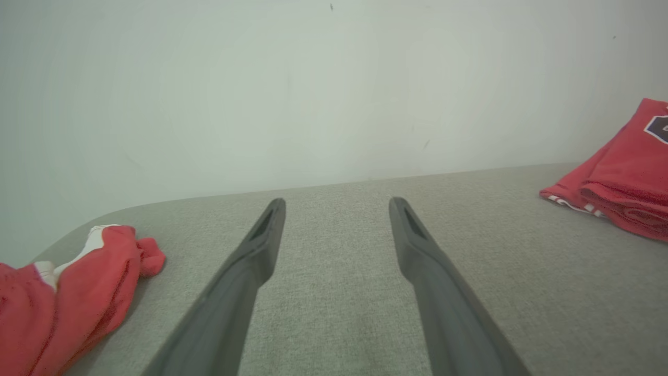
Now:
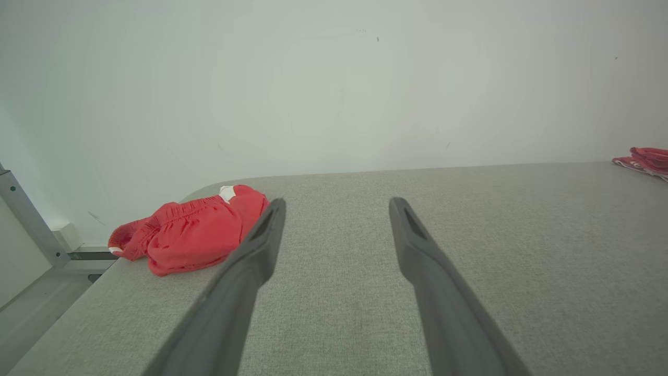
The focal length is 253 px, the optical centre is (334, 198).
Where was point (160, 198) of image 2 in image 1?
[61, 226]
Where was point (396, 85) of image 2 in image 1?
[360, 70]
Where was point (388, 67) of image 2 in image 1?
[347, 45]
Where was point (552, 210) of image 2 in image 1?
[596, 249]
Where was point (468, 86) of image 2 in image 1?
[449, 71]
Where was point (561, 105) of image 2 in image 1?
[556, 94]
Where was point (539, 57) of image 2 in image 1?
[532, 36]
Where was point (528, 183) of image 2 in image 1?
[544, 200]
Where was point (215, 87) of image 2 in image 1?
[112, 77]
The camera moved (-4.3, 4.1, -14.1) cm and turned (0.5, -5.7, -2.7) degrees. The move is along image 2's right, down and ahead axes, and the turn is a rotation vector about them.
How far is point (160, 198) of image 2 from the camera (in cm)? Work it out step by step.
Match in image 1: (61, 226)
Lens distortion: too large to triangulate
Depth ≈ 71.9 cm
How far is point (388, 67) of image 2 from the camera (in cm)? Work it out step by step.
Match in image 1: (347, 45)
Lens distortion: small
Corrected for the turn = (347, 45) rotated by (-0.5, 5.7, 2.7) degrees = (380, 48)
Disparity in y = 48 − 67 = -19 px
Pixels from centre = 48 − 198 = -150 px
Depth = (focal length × move down − pixels from centre × move ahead) ÷ disparity = (253 × 4.1 − (-150) × (-14.1)) ÷ (-19) = (1037.3 − 2115) ÷ (-19) = -1077.7 ÷ (-19) = 56.7 cm
